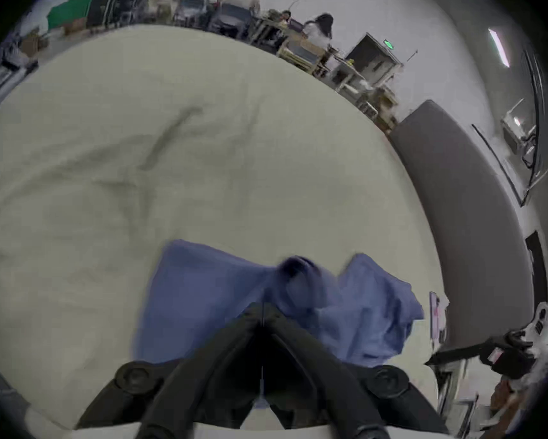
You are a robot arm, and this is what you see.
Question: What's the range from the camera to the spot at pixel (294, 182)? Measure in mm. Reply in plain English.
Answer: The z-distance from the camera to the spot at pixel (294, 182) is 283 mm.

Question: How far off is the spot at pixel (118, 204) from whoever took this picture? Measure in mm. Reply in plain English.
Answer: The depth at the spot at pixel (118, 204) is 135 mm.

Question: Please compare the spot at pixel (211, 175) and the spot at pixel (312, 134) and say which is nearer to the camera. Reply in plain English.
Answer: Depth-wise, of the spot at pixel (211, 175) and the spot at pixel (312, 134), the nearer is the spot at pixel (211, 175).

Question: So how far is the spot at pixel (118, 204) from the spot at pixel (312, 134)? Measure in mm. Reply in plain English.
Answer: The spot at pixel (118, 204) and the spot at pixel (312, 134) are 406 mm apart.

Question: If I'm looking through this camera, how far away is the spot at pixel (304, 234)? Measure in mm. Reply in plain English.
Answer: The z-distance from the camera to the spot at pixel (304, 234) is 246 mm.

Question: Next: the spot at pixel (412, 176) or the spot at pixel (186, 124), which is closer to the camera? Reply in plain English.
Answer: When the spot at pixel (412, 176) and the spot at pixel (186, 124) are compared by distance to the camera, the closer is the spot at pixel (186, 124).

